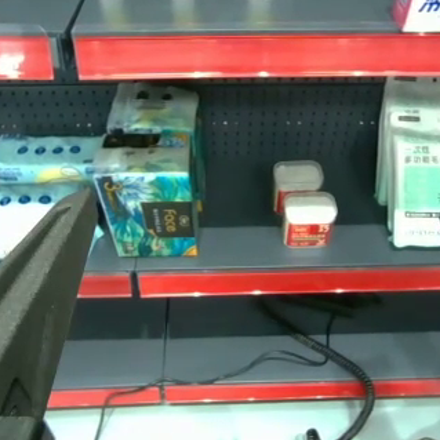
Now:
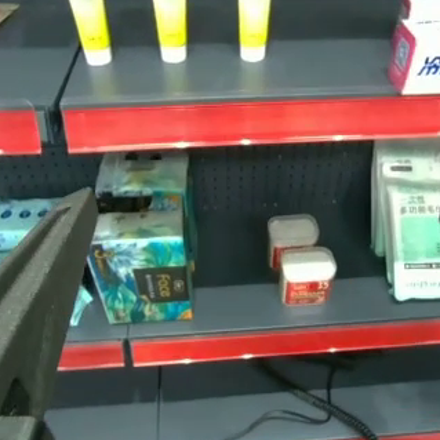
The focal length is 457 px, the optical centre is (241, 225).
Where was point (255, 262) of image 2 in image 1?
[260, 206]
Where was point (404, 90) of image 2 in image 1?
[405, 27]
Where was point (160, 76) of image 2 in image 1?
[170, 7]
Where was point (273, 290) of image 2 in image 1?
[276, 232]
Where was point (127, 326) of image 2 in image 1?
[135, 259]
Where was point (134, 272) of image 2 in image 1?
[142, 206]
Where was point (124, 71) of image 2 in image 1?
[135, 1]
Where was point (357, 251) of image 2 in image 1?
[360, 197]
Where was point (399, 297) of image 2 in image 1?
[397, 244]
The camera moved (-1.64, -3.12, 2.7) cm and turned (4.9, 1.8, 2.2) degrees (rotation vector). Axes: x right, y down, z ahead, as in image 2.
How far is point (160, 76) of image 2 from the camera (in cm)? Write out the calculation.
In image 1: (170, 7)
Lens distortion: small
With the camera's turn undone = (170, 7) rotated by (-4.9, -1.8, -2.2) degrees = (151, 55)
Shift in y = 55 − 76 = -21 px
Pixels from centre = 55 − 225 = -170 px
Depth = (focal length × move down − pixels from centre × move ahead) / shift = (457 × (-3.12) − (-170) × 2.7) / (-21) = (-1425.84 − (-459)) / (-21) = -966.84 / (-21) = 46.0 cm
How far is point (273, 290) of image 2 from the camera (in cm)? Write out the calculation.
In image 1: (276, 232)
Lens distortion: small
With the camera's turn undone = (276, 232) rotated by (-4.9, -1.8, -2.2) degrees = (263, 270)
Shift in y = 270 − 290 = -20 px
Pixels from centre = 270 − 225 = 45 px
Depth = (focal length × move down − pixels from centre × move ahead) / shift = (457 × (-3.12) − 45 × 2.7) / (-20) = (-1425.84 − 121.5) / (-20) = -1547.34 / (-20) = 77.4 cm
